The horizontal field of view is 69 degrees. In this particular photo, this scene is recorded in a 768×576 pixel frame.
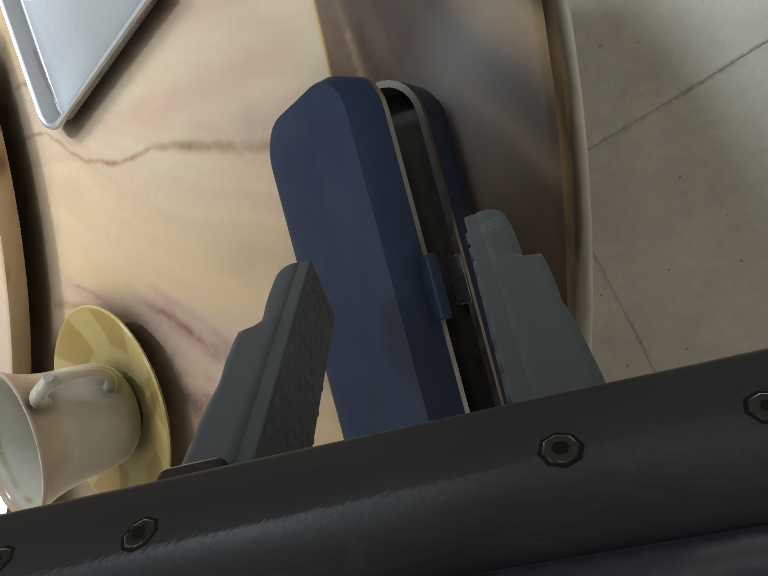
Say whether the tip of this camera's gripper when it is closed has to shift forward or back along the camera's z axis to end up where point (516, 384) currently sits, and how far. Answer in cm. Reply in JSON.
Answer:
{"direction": "back", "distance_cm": 6.7}

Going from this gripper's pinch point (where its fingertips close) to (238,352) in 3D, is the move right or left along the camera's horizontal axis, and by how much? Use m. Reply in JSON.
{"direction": "left", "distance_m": 0.035}

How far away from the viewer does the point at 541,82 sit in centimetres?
19.6

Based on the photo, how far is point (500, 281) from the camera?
11.3cm

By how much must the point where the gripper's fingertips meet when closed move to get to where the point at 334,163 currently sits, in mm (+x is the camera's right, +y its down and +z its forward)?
(-20, -37, 33)

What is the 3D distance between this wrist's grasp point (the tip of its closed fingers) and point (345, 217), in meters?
0.043

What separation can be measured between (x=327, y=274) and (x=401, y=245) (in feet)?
0.121

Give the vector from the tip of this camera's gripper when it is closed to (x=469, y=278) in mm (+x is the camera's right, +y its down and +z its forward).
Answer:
(28, 2, 47)

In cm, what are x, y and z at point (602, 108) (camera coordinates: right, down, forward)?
(34.9, -28.6, 89.5)

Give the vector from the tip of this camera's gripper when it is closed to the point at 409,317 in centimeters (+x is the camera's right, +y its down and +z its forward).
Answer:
(0.5, 1.5, 2.6)

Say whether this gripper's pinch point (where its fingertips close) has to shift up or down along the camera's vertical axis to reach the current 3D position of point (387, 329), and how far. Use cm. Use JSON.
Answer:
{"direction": "down", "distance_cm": 1.9}

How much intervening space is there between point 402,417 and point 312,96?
113mm

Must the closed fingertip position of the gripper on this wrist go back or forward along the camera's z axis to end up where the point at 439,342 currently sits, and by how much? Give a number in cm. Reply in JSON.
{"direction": "forward", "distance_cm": 3.0}

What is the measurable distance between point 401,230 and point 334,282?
36mm

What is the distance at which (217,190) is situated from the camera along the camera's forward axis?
0.310m

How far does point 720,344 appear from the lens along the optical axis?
847 mm

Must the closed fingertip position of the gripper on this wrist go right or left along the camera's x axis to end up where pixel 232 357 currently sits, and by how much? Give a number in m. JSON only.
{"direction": "left", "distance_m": 0.036}

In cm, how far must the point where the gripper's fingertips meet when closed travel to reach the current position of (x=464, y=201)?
6.8

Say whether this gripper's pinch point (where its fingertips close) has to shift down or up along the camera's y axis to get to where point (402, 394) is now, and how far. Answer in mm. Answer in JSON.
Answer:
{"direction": "down", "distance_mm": 41}

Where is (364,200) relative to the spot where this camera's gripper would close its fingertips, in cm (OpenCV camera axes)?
(-1.0, -2.3, 2.7)
